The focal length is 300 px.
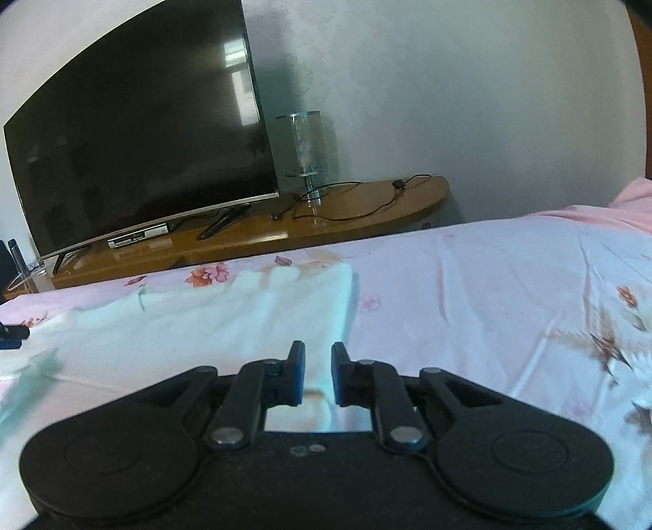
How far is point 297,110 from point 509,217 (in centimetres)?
87.6

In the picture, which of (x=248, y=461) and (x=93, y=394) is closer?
(x=248, y=461)

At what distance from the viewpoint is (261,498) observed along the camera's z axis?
40 millimetres

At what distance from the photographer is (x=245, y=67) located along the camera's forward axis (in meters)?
0.626

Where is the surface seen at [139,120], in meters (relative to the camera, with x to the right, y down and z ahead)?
(-0.526, -0.459, 0.701)

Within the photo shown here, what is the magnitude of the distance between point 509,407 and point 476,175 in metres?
1.100

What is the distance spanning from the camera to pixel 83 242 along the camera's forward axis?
914 millimetres

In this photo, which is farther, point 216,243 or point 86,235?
point 86,235

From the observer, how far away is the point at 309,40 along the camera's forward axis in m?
0.782

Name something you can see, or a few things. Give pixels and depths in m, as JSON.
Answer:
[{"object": "dark television", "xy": [137, 143], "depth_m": 0.735}, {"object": "wooden stand", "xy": [360, 200], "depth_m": 0.825}]

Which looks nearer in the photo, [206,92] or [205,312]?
[205,312]

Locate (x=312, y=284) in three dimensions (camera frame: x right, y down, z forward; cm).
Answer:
(-0.6, 0.8, 30.3)

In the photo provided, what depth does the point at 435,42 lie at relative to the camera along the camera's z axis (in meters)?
0.738

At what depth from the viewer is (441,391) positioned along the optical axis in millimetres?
75

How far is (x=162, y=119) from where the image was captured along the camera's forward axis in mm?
702

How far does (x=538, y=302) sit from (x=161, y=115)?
3.054ft

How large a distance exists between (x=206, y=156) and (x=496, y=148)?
962mm

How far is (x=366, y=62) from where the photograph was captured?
80.7cm
